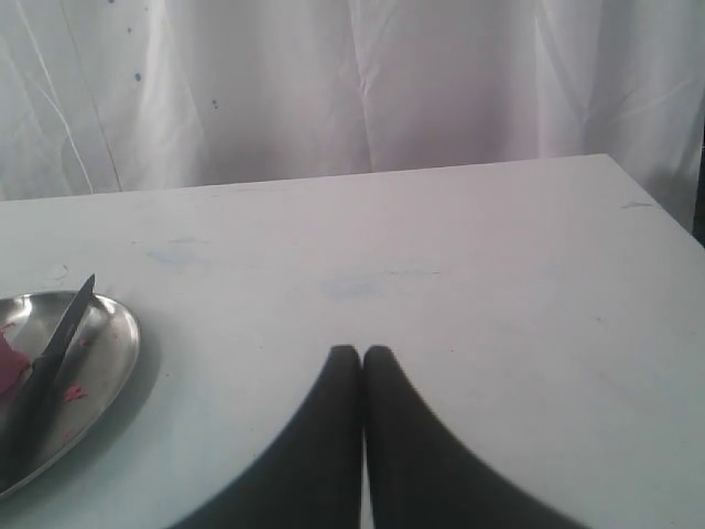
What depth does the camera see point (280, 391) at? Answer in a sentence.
It's 40.8 cm away.

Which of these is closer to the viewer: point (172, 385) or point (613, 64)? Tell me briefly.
Point (172, 385), I think.

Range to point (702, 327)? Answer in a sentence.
I'd say 42.9 cm.

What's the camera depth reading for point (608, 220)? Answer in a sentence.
I'd say 59.7 cm.

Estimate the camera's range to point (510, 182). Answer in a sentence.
The depth is 71.8 cm.

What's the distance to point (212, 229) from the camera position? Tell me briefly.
Somewhere near 67.7 cm.

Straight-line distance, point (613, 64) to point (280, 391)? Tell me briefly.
Straight line: 62.9 cm.

